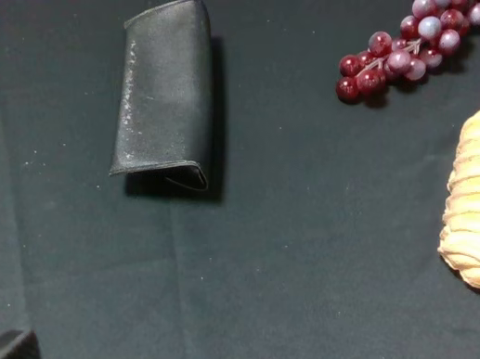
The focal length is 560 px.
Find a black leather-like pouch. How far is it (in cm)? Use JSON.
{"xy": [164, 115], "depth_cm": 41.5}
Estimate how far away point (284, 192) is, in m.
0.419
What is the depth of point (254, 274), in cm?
38.4
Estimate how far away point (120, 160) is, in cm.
40.0
